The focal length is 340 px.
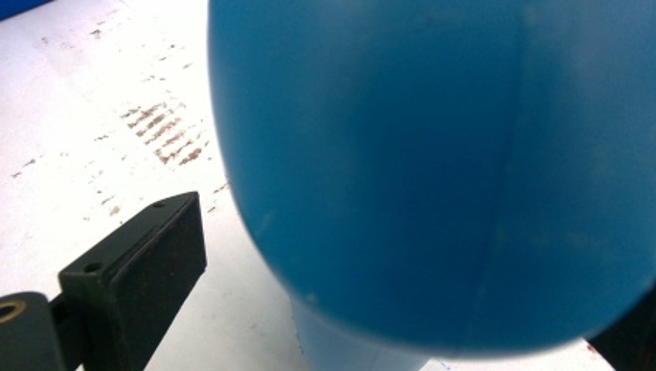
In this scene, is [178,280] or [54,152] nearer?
[178,280]

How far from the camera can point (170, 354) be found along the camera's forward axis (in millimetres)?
155

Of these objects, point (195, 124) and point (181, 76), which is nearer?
point (195, 124)

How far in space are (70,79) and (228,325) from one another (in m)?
0.23

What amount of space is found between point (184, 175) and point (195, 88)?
0.08m

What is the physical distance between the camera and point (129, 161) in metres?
0.22

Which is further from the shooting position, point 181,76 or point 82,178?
point 181,76

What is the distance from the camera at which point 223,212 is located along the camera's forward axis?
195 millimetres

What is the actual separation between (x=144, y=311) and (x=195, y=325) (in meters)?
0.10

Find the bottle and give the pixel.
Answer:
[432,163]

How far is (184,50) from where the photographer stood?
0.28 meters

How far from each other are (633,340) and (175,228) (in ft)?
0.32

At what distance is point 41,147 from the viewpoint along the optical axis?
0.731ft

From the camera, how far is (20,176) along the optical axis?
0.687ft

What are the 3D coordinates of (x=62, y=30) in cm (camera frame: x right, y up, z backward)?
(-23.5, 13.7, -29.6)

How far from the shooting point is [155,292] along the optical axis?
0.07 metres

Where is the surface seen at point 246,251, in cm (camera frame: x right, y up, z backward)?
(-4.4, -3.6, -18.2)

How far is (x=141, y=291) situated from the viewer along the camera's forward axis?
68 mm
